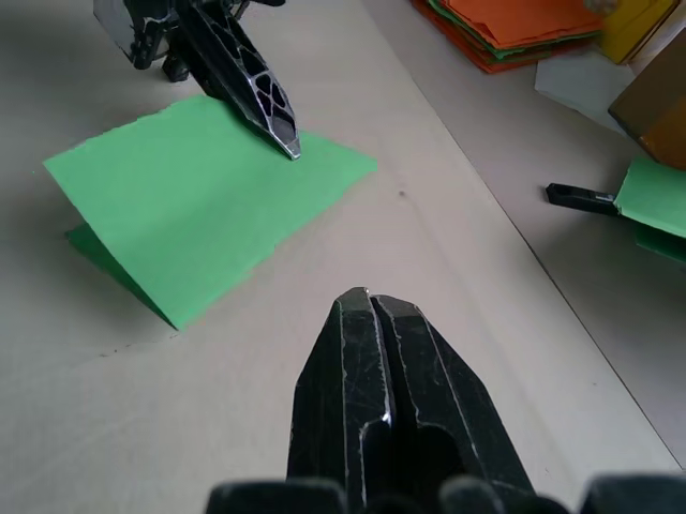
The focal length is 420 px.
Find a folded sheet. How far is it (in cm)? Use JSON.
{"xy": [205, 209], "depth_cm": 18.1}
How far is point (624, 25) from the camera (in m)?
0.409
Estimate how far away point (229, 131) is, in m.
0.200
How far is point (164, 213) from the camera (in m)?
0.174
